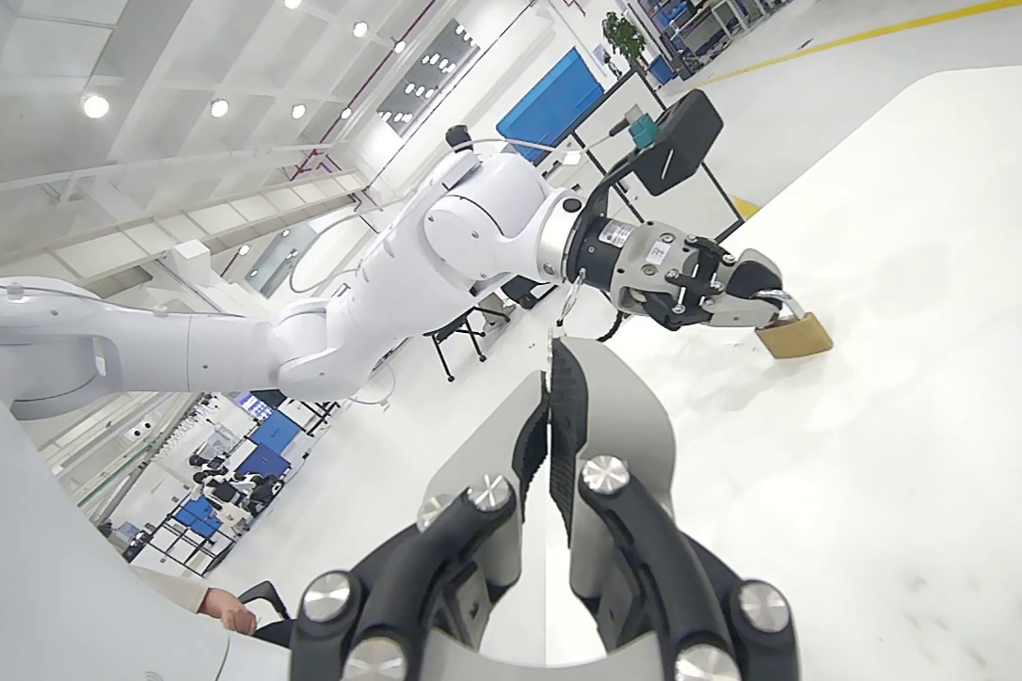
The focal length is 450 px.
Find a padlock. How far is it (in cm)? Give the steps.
Location: (792, 338)
Edge pixels: (763, 343), (803, 313)
Apparent span = sqrt((803 - 763)^2 + (343 - 313)^2) = 50 px
True span: about 3.4 cm
Distance from the camera = focal length * true span / apparent span = 450 * 3.4 / 50 = 30.6 cm
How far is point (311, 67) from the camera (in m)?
4.733
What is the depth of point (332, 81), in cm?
516.3
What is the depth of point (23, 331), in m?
0.359
